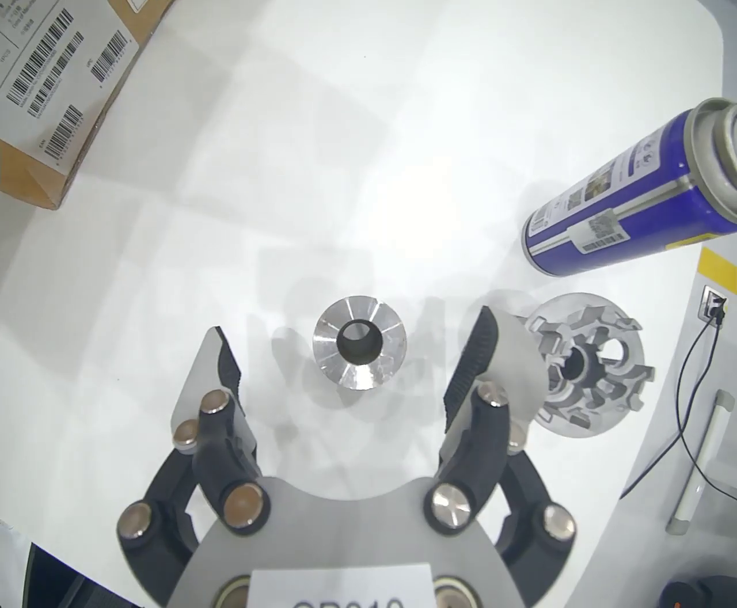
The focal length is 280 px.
Checking: how far is the surface at (x=311, y=268) from my camera right now? Tell me briefly.

Approximately 166 mm.

Checking: how far is the surface at (x=314, y=120) from my camera right now? Tell me briefly.

Approximately 171 mm.

Checking: how far is the surface at (x=344, y=168) from my camera right now? Tell me briefly.

Approximately 169 mm.

